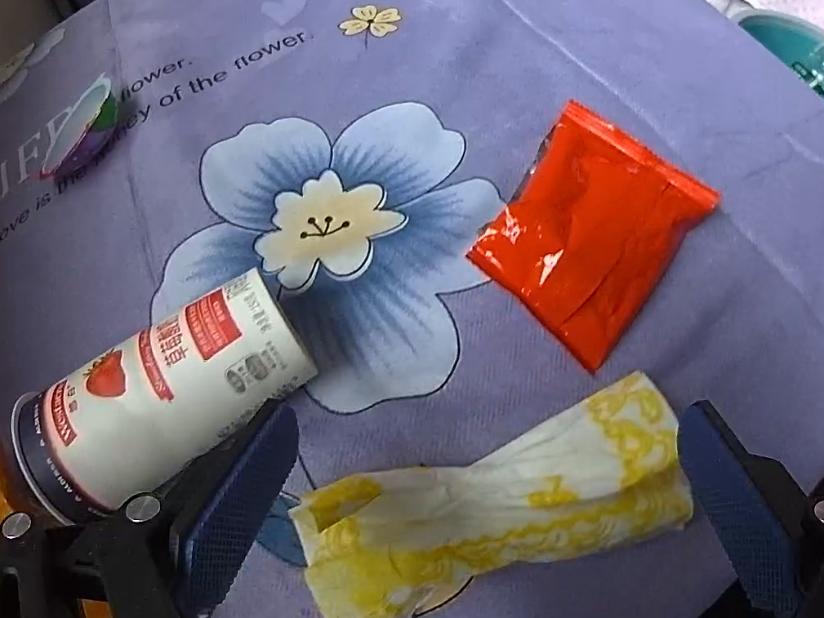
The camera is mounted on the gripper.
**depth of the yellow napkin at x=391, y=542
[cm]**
13.3

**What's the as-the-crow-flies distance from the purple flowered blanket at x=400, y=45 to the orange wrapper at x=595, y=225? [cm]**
16.8

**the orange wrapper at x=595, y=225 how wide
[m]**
0.066

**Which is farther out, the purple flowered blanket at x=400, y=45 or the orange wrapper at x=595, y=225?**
purple flowered blanket

